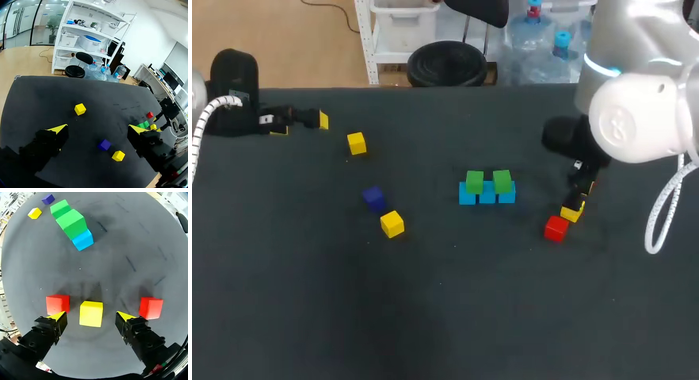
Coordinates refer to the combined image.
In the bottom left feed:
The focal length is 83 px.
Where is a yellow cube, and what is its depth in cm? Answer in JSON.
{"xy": [91, 314], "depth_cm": 10.3}
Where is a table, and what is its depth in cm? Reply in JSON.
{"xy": [138, 250], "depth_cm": 12.6}
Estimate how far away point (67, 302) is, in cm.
12.9
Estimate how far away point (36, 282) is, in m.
0.147
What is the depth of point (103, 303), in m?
0.133
